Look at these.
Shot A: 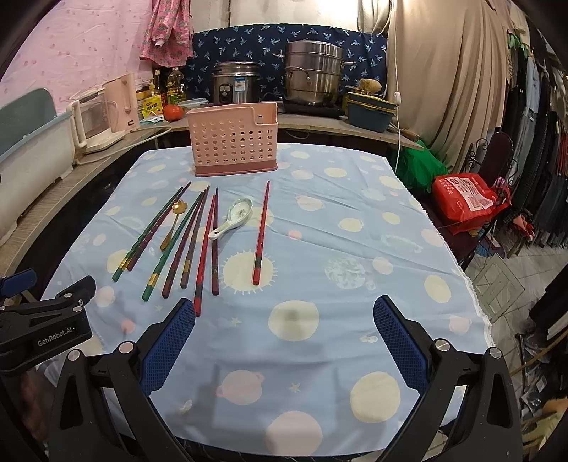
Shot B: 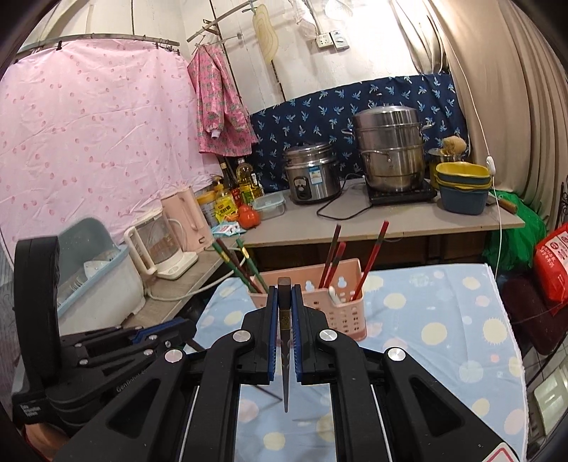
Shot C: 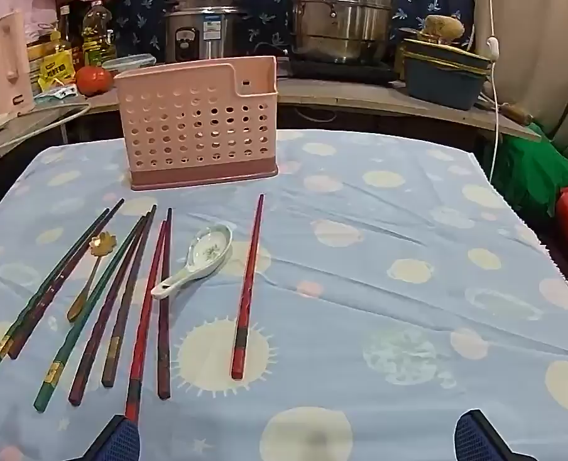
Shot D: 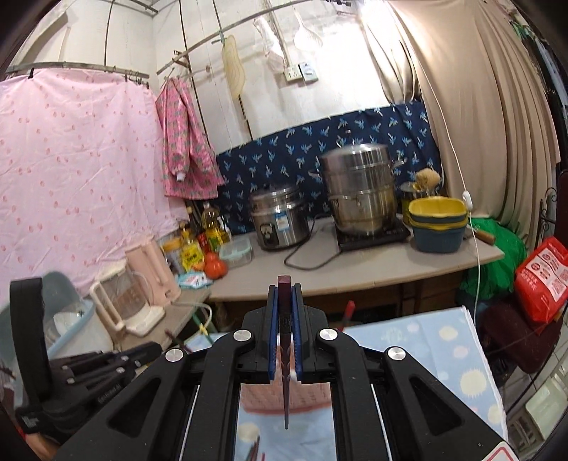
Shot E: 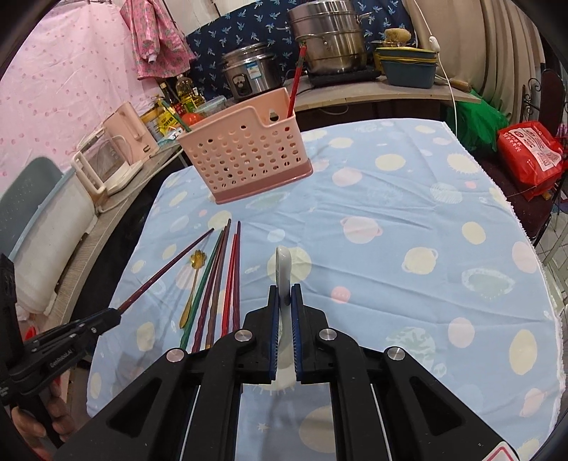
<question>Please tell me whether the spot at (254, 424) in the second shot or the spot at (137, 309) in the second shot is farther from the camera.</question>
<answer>the spot at (137, 309) in the second shot</answer>
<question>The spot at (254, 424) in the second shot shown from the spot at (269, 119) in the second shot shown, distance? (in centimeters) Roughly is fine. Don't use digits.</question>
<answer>one hundred thirty-one centimetres</answer>
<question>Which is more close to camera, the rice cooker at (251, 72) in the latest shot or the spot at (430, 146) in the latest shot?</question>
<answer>the spot at (430, 146) in the latest shot</answer>
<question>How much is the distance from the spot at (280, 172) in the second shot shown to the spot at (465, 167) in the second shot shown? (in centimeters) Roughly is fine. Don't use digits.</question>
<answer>one hundred two centimetres</answer>
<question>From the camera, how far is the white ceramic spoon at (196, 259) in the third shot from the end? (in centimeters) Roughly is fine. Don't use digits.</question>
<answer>thirty-three centimetres</answer>
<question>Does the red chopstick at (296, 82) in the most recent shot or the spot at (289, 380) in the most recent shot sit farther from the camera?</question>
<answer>the red chopstick at (296, 82) in the most recent shot</answer>
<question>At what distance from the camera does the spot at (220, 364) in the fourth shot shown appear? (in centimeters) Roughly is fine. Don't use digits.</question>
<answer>six centimetres</answer>
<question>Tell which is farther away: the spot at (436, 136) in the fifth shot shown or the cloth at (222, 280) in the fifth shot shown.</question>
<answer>the spot at (436, 136) in the fifth shot shown</answer>
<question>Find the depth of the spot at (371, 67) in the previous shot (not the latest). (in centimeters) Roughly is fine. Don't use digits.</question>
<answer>eighty-eight centimetres</answer>
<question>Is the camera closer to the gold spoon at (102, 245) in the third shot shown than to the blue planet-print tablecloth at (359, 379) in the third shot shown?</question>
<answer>no</answer>
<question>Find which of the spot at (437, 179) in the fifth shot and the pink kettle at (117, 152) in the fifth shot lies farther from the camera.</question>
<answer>the pink kettle at (117, 152) in the fifth shot</answer>
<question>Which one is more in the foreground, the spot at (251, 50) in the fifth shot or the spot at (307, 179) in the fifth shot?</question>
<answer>the spot at (307, 179) in the fifth shot</answer>
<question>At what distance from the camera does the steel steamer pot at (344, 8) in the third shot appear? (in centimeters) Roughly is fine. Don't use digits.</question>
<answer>eighty-five centimetres</answer>
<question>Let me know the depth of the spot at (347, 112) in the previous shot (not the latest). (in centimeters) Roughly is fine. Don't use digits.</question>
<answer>ninety-three centimetres</answer>
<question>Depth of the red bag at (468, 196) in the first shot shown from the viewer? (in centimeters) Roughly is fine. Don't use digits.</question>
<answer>seventy-six centimetres</answer>
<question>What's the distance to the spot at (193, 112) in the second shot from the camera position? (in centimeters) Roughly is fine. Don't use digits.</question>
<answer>one hundred four centimetres</answer>
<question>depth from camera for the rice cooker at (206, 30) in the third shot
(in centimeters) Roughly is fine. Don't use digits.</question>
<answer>ninety-seven centimetres</answer>
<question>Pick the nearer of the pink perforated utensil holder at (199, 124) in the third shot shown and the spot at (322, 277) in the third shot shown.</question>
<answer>the spot at (322, 277) in the third shot shown</answer>
